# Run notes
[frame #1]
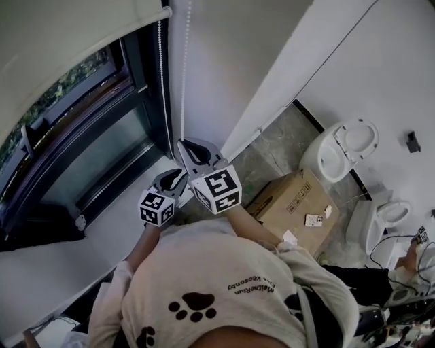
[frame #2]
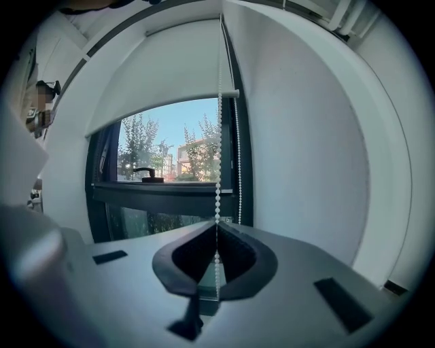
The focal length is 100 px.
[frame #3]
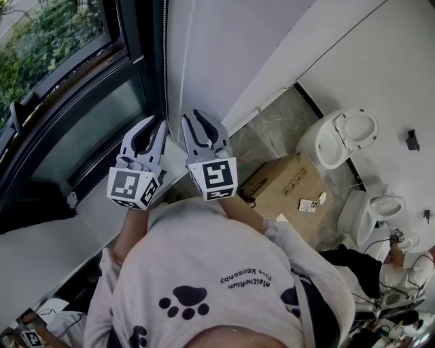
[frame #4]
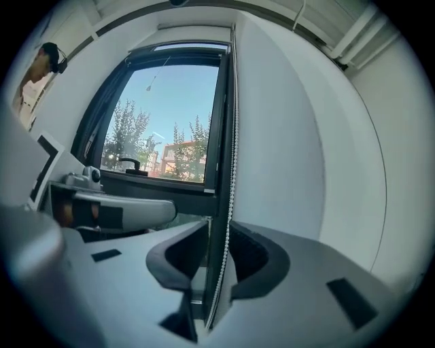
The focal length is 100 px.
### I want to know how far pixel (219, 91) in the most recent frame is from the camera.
351 mm

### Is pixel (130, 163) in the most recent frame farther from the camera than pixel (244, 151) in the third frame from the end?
yes

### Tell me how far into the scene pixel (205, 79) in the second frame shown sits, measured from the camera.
263 mm

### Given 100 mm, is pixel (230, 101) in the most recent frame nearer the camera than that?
no

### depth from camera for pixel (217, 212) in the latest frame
303 mm

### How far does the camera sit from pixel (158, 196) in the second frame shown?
307 mm

